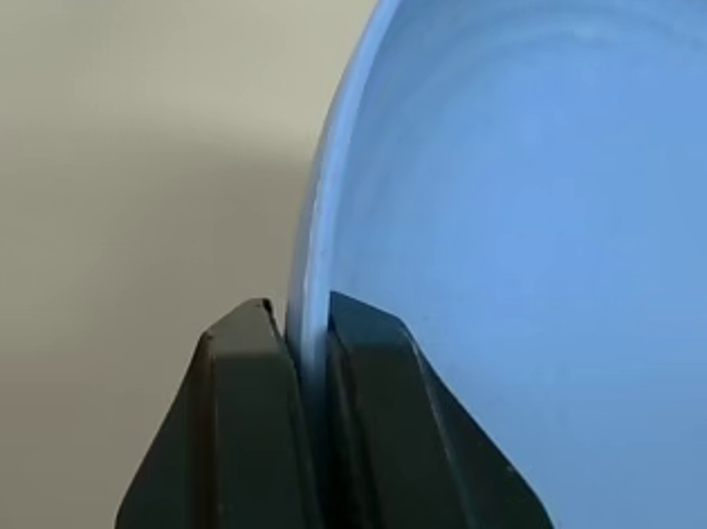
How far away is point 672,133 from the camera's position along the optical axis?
0.566 feet

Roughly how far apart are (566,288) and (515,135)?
0.03 metres

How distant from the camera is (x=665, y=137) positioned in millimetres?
171

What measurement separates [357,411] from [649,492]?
8.0cm

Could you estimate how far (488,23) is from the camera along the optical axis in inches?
5.79

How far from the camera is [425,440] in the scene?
0.237 feet

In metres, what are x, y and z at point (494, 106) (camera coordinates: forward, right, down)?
(0.147, 0.022, -0.025)

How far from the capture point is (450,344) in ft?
0.42

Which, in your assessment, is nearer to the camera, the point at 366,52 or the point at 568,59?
the point at 366,52

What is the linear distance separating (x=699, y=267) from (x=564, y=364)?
42mm

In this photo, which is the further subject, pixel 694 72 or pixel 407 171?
pixel 694 72

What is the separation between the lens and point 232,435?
0.07m

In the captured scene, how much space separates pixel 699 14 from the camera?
0.591 feet

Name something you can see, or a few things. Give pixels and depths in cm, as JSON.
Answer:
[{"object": "blue plate", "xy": [620, 297], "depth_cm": 15.2}]

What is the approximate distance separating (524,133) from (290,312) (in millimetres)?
75

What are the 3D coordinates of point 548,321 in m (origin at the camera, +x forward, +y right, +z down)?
(0.140, 0.029, 0.009)

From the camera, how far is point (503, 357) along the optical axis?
132 mm

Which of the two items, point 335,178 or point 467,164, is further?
point 467,164
